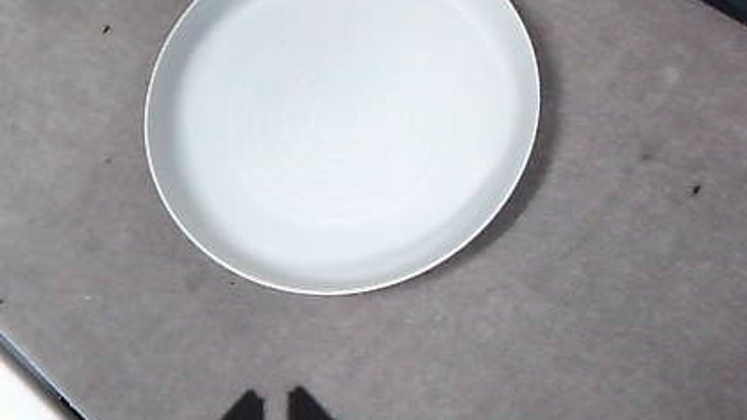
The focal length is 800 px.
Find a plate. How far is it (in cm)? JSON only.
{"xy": [342, 99], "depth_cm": 39.5}
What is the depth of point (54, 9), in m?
0.45
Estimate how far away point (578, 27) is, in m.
0.38
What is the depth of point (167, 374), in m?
0.38
